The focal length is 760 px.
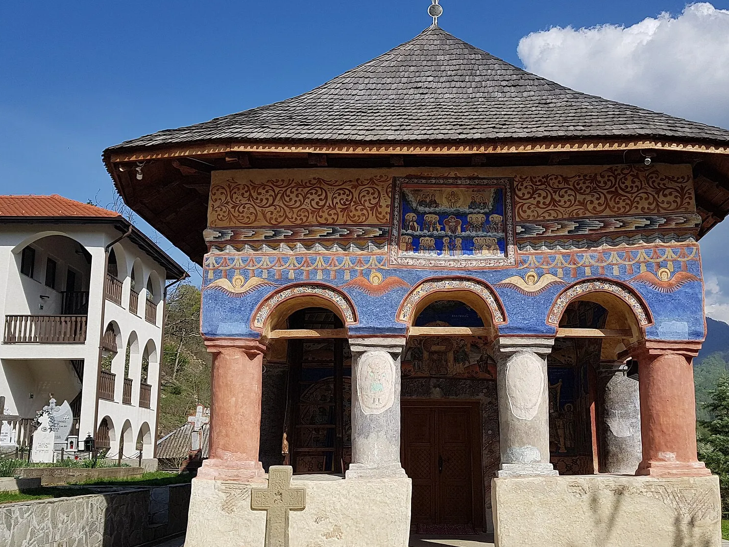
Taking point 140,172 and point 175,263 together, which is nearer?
point 140,172

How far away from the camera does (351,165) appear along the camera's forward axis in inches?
353

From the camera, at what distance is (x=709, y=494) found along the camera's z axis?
768 centimetres

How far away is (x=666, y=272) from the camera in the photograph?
8.38 m

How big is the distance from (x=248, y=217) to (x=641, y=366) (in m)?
4.85

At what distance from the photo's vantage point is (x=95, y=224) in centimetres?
2130

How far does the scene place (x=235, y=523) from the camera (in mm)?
7949

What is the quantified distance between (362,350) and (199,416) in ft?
52.4

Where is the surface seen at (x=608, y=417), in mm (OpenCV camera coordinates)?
(3467, 2044, 10544)

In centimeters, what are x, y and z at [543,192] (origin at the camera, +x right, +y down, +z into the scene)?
(210, -95, 884)

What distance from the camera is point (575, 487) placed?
25.5 ft

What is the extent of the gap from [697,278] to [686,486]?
229cm

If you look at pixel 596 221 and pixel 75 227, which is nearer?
pixel 596 221

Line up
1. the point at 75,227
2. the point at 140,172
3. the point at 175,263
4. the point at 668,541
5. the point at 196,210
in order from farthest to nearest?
the point at 175,263 → the point at 75,227 → the point at 196,210 → the point at 140,172 → the point at 668,541

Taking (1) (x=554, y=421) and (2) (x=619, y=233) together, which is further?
(1) (x=554, y=421)

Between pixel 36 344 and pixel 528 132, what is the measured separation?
55.4 feet

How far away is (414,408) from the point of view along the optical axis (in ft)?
37.6

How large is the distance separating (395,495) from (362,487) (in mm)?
350

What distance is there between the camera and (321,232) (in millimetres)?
8857

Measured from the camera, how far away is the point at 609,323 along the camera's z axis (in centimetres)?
1046

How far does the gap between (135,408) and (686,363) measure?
1930cm

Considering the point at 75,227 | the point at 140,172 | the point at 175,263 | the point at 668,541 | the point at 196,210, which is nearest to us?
the point at 668,541

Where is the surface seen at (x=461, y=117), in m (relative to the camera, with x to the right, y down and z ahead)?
(1.15, -1.85, 9.00)
